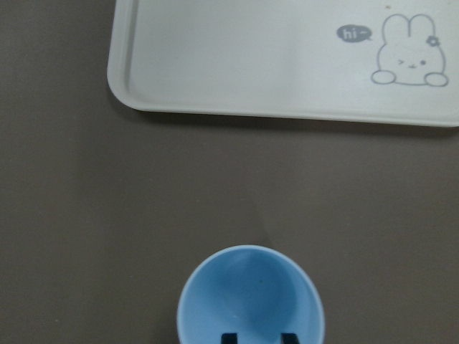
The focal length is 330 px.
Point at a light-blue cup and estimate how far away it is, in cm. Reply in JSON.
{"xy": [249, 295], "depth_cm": 24.0}
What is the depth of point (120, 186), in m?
0.274
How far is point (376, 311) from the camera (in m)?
0.245
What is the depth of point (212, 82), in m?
0.280
